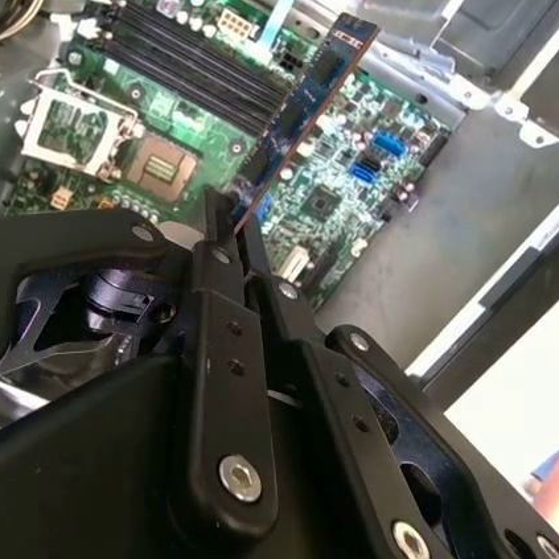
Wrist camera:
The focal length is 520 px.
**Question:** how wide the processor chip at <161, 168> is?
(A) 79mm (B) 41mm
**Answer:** (B)

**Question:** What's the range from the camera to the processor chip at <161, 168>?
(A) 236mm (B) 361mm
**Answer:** (B)

